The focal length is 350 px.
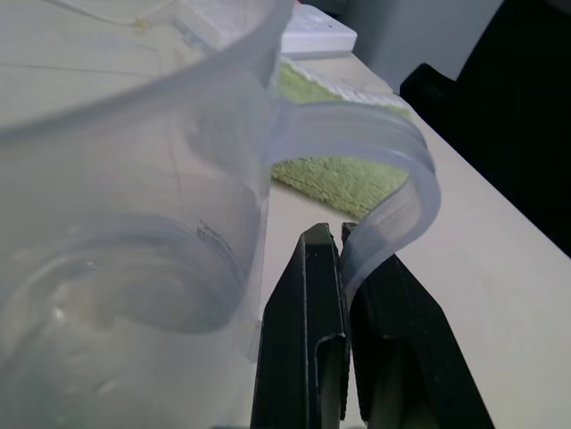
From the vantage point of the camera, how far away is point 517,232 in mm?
271

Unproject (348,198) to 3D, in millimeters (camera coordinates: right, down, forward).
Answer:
(41, -9, 213)

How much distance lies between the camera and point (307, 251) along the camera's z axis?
0.244 feet

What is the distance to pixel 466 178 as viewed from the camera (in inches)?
12.57

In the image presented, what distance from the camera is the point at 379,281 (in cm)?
6.6

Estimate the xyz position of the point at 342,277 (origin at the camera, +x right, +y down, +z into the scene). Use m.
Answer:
(0.012, 0.012, 0.068)

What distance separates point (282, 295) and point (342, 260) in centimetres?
1.5

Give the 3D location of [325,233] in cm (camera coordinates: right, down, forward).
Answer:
(1.0, 0.4, 7.9)

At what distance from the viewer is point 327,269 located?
6.8cm

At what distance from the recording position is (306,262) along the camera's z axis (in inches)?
2.80

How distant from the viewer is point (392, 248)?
71 mm

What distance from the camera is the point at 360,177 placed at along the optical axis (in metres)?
0.215

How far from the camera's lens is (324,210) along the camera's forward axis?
0.212 m
